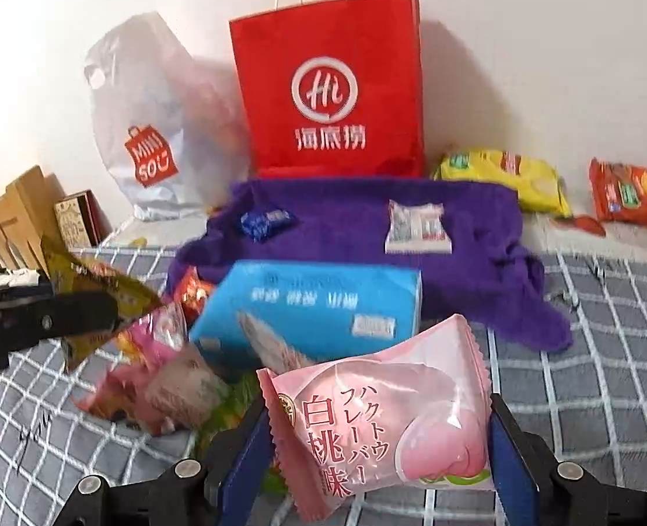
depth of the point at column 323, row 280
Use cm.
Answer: That's 25.5 centimeters.
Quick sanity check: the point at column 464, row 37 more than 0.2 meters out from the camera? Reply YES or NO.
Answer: YES
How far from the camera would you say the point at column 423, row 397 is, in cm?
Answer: The depth is 8.9 centimeters.
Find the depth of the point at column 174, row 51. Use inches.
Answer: That's 16.2 inches.
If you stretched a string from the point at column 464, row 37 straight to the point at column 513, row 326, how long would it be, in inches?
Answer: They're about 16.0 inches apart.
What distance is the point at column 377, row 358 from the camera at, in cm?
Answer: Depth: 10.2 centimeters.
